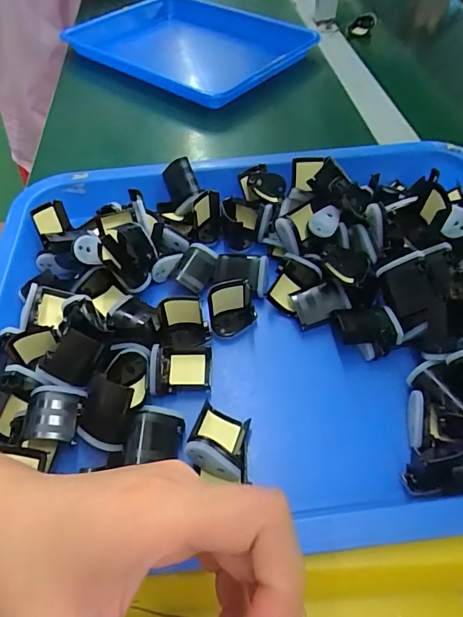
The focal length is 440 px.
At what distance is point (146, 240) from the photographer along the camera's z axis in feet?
1.173

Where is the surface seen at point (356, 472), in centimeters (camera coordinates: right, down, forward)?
(7.7, 10.1, 26.9)

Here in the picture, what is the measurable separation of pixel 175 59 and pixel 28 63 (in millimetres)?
494

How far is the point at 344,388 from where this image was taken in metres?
0.310

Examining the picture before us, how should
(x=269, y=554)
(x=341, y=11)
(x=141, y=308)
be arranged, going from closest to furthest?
(x=269, y=554), (x=141, y=308), (x=341, y=11)

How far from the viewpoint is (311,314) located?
1.094 ft

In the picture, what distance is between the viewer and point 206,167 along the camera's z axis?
42.2 centimetres

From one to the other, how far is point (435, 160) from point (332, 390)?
263 millimetres

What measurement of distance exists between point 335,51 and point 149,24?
0.333m

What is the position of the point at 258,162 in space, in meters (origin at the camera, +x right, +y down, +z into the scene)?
(0.026, -0.139, 0.415)

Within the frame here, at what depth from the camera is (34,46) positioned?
0.984 metres

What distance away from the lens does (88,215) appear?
428 millimetres

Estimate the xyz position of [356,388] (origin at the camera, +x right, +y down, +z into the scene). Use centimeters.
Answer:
(8.8, 5.7, 30.8)

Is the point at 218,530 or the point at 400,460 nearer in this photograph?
the point at 218,530

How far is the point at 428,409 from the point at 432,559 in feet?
0.295

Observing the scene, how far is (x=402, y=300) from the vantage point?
31.0 cm

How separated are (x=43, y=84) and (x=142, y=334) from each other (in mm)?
973

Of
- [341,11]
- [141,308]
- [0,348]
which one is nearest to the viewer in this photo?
[0,348]

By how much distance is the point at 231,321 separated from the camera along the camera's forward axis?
340 millimetres

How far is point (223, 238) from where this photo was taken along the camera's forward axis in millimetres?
398

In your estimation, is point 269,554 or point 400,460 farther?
point 400,460

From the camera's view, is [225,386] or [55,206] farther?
[55,206]

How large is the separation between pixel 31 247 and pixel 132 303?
0.110m
